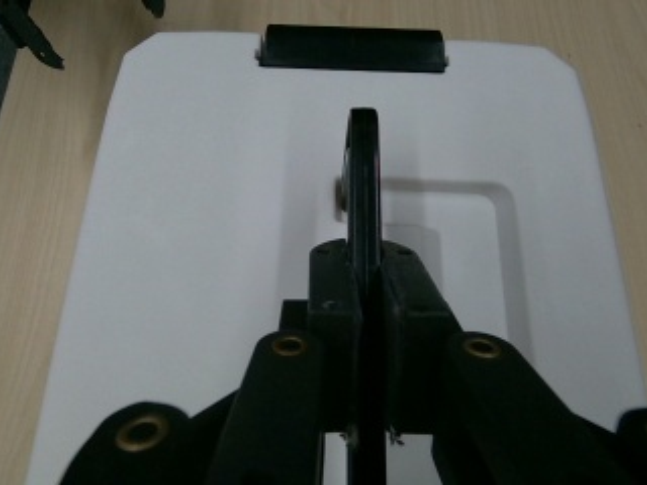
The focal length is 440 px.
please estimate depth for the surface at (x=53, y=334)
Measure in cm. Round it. 27
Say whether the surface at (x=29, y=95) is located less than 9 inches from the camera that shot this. no
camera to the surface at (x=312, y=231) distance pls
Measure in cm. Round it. 13
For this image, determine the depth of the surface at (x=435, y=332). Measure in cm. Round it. 7
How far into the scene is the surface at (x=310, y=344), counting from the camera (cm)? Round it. 7
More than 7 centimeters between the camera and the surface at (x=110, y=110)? yes
